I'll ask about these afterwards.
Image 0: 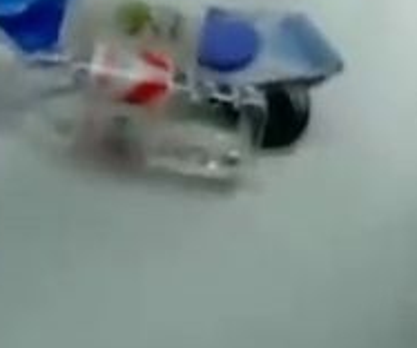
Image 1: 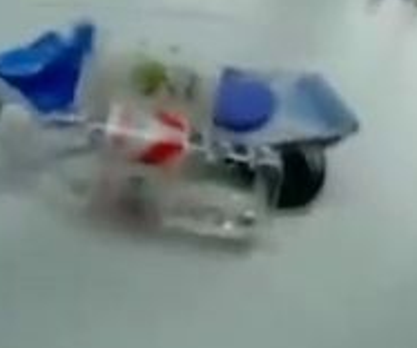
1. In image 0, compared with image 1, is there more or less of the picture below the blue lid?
more
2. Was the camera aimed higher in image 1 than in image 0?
yes
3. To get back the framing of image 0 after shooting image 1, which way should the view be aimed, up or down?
down
